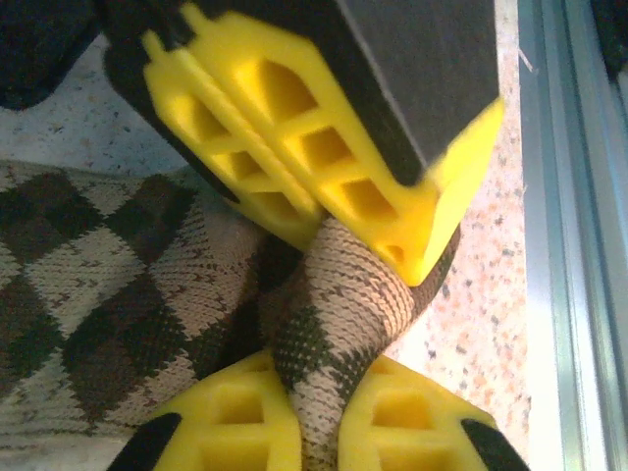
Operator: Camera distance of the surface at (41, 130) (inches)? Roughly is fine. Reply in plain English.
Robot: Looking through the camera, the surface at (41, 130) is about 5 in away.
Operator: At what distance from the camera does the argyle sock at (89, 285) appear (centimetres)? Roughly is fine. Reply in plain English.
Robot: The argyle sock at (89, 285) is at a depth of 10 cm.
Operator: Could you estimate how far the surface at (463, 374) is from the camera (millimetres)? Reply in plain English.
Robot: In camera coordinates, the surface at (463, 374) has a depth of 117 mm.
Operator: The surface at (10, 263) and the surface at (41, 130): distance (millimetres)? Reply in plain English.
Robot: Between the surface at (10, 263) and the surface at (41, 130), the distance is 58 mm.
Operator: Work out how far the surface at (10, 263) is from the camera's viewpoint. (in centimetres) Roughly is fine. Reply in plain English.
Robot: Along the camera's viewing axis, the surface at (10, 263) is 10 cm out.
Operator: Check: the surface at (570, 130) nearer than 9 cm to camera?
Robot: no
